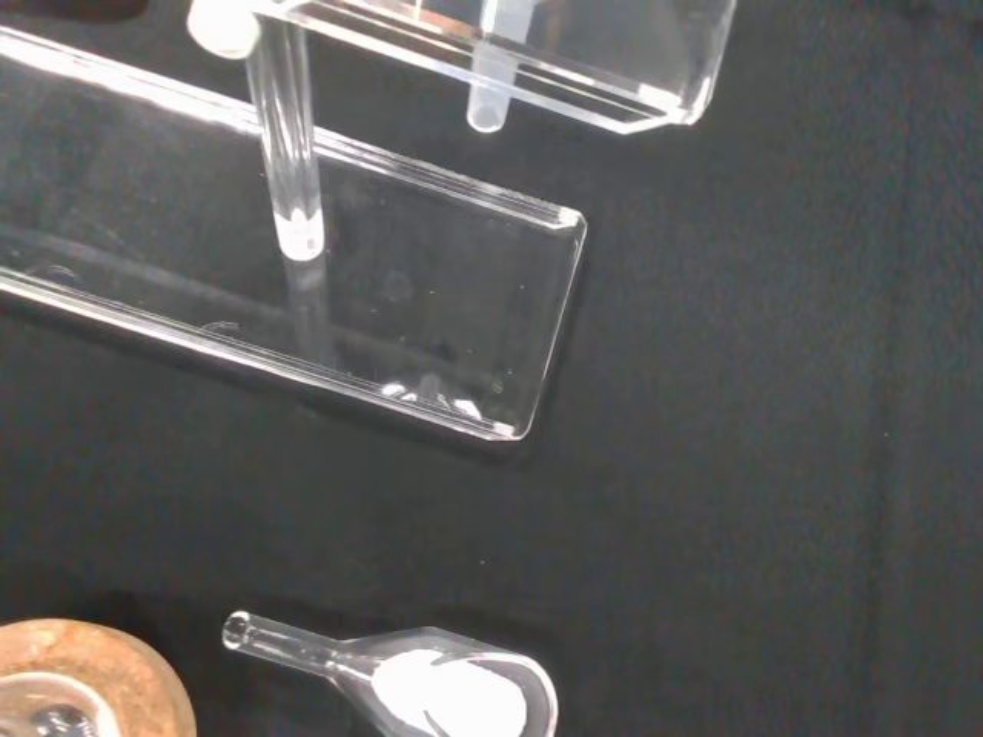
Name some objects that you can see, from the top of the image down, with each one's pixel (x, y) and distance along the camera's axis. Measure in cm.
- glass weighing funnel: [619, 66], 16.7 cm
- glass weighing funnel: [423, 682], 29.0 cm
- brown cork ring: [145, 696], 26.2 cm
- white powder: [466, 699], 29.0 cm

